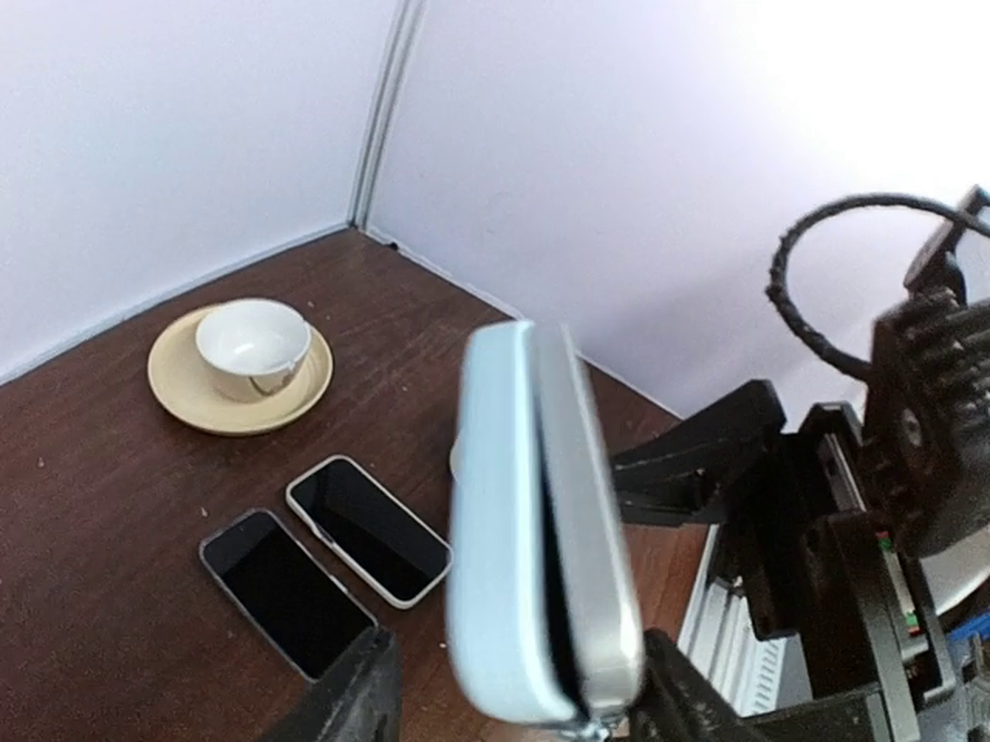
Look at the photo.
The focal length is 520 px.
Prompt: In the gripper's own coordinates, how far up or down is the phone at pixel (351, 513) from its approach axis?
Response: down: 19.0 cm

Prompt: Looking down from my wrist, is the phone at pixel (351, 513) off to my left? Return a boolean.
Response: true

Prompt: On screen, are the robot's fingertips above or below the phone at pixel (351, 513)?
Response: below

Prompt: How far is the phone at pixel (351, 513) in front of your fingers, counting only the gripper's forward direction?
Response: around 28.1 cm

